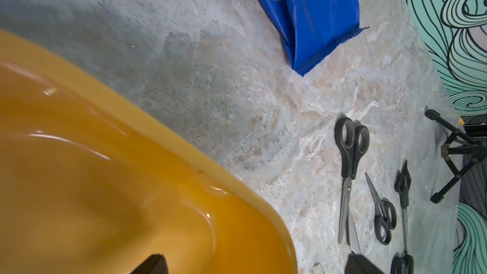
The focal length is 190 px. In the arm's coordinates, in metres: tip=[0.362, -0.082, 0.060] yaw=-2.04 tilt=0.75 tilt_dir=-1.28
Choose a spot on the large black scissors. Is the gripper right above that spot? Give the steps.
Large black scissors: pixel (403, 262)
Going straight down, the gripper lands at: (223, 238)
Error right in the image ~ 0.342 m
Error up in the image ~ -0.115 m
Image right, in the arm's axes = (cos(yaw), sin(yaw)) = (cos(-2.04), sin(-2.04)) = (-0.452, -0.892)
Image up, in the arm's axes = (-sin(yaw), cos(yaw)) = (0.892, -0.452)
Move = error right * image right + error up * image up = 0.342 * (-0.452, -0.892) + (-0.115) * (0.892, -0.452) = (-0.257, -0.253) m
Goal = tip + move = (0.362, -0.082) + (-0.257, -0.253) = (0.105, -0.335) m
Length of the move = sqrt((-0.257)**2 + (-0.253)**2) = 0.361 m
Lined up (within 0.02 m)? 0.361 >= 0.02, so no
